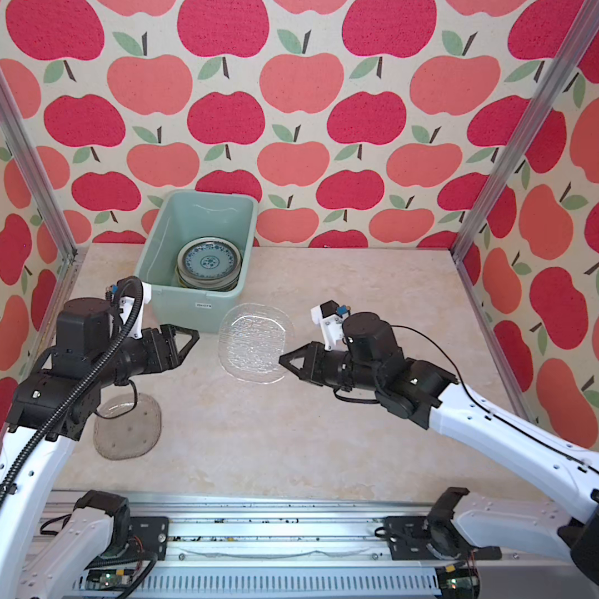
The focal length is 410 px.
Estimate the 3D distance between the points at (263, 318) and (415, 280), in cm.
61.3
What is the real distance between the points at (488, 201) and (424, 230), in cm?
17.7
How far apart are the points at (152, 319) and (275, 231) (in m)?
0.452
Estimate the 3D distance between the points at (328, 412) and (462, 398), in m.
0.421
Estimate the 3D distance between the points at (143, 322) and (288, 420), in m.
0.462
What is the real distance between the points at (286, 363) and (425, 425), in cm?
25.6
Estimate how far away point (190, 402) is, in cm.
93.0
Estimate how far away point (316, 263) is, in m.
1.208
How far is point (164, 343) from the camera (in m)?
0.602
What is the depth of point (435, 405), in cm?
52.9
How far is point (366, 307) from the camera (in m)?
1.104
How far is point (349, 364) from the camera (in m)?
0.643
